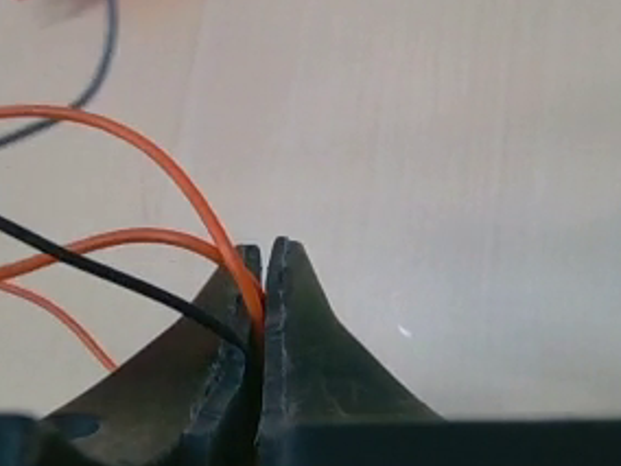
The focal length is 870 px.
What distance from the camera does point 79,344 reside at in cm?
32.6

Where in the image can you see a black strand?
[171, 298]

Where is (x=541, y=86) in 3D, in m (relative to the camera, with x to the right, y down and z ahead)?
(0.062, -0.039, 0.229)

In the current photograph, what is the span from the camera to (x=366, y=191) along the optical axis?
0.258 metres

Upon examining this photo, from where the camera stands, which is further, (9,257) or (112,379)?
(9,257)

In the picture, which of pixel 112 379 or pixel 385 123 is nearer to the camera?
pixel 112 379

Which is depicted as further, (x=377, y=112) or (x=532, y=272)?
(x=377, y=112)

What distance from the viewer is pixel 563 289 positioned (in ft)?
0.698

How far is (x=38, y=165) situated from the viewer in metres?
0.374

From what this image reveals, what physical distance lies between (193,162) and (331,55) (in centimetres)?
6.6

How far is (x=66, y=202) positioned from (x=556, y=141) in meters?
0.210

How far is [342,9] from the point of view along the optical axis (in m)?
0.282

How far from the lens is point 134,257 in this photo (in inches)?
12.50

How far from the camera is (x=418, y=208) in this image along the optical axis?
9.64 inches

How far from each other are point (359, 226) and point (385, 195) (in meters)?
0.012

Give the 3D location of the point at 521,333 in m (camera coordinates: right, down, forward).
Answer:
(0.052, 0.024, 0.217)

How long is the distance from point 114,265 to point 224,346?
0.233 metres

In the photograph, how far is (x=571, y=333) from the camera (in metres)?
0.209
